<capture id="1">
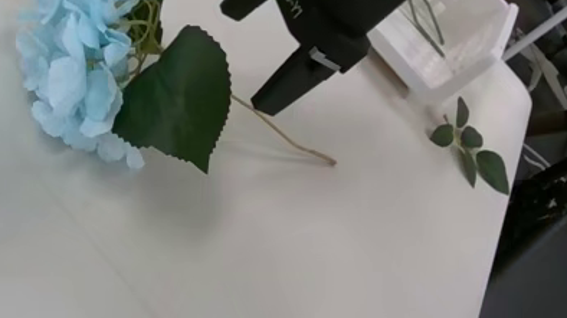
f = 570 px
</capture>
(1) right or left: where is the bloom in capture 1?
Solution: left
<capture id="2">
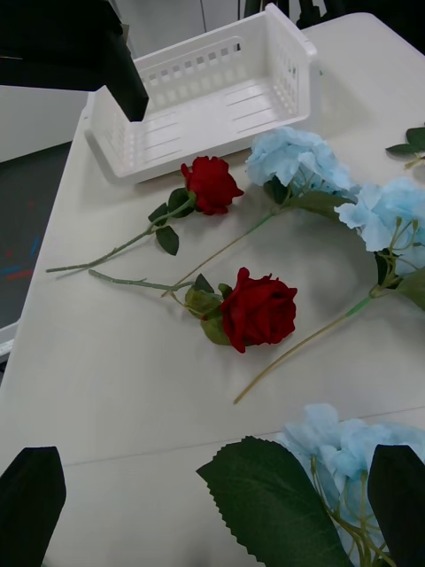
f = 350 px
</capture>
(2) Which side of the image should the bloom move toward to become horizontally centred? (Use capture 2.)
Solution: left
